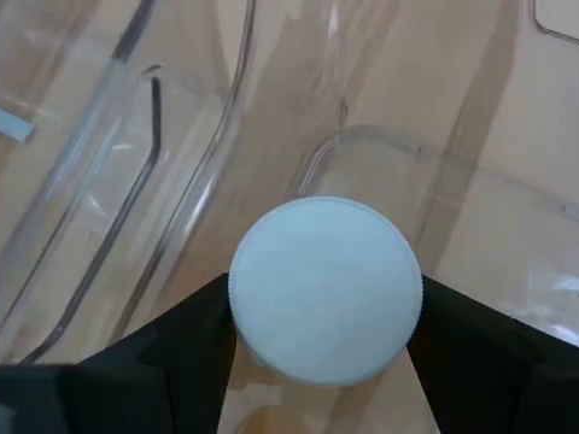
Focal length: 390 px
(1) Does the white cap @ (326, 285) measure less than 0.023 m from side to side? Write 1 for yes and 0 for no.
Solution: 0
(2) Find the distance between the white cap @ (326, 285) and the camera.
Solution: Approximately 88 mm.
